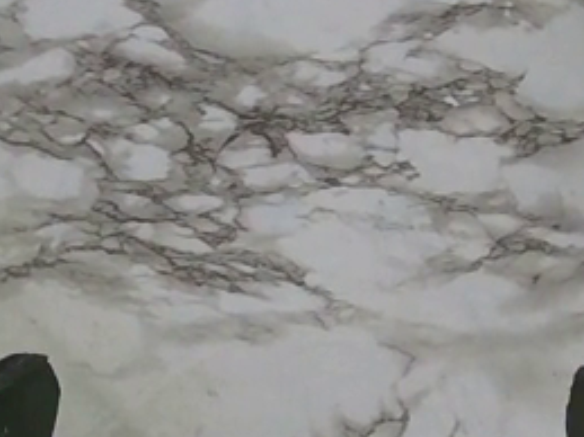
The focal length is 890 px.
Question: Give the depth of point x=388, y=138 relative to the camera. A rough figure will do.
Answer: 46 cm

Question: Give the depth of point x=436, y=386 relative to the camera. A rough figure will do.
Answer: 39 cm

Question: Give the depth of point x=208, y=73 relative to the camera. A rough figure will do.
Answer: 46 cm

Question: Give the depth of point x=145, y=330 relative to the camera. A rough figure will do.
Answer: 38 cm

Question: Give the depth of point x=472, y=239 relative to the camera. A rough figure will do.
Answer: 44 cm

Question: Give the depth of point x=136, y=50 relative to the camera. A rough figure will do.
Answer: 46 cm

